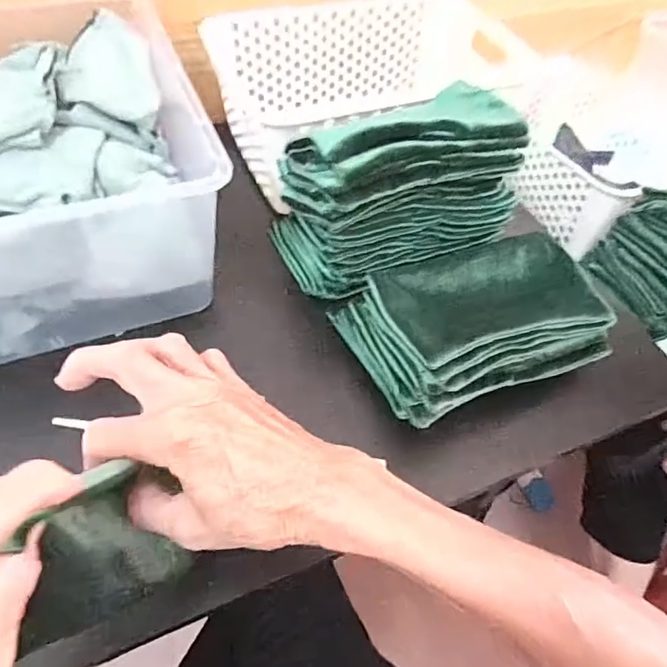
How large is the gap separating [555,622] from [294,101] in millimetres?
585

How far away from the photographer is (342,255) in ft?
1.370

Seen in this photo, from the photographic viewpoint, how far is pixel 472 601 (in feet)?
0.761

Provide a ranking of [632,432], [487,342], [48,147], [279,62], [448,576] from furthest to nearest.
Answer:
[632,432]
[279,62]
[48,147]
[487,342]
[448,576]

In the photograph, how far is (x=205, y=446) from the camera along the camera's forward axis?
0.776 feet

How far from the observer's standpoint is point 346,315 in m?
0.411

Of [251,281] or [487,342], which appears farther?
[251,281]

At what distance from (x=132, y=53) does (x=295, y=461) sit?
39.8 cm

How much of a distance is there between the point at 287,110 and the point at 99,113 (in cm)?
26.2

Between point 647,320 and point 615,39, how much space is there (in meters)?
0.512

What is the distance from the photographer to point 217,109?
574 millimetres

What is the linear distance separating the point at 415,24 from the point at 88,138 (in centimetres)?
41.8

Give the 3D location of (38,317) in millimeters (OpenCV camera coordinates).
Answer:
(-213, -11, 373)

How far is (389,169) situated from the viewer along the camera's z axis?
1.220 feet

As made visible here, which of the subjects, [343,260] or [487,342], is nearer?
[487,342]

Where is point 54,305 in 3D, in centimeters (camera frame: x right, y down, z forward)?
(-20.0, -2.0, 37.1)

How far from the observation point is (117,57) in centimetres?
44.2

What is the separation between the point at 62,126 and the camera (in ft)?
1.336

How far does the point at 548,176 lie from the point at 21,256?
54.4 centimetres

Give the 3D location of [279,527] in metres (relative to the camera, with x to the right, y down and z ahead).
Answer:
(-0.025, 0.089, 0.237)

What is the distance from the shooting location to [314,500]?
0.237 m

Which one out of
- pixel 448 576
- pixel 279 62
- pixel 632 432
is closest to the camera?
pixel 448 576

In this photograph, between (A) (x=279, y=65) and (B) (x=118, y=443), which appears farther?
(A) (x=279, y=65)
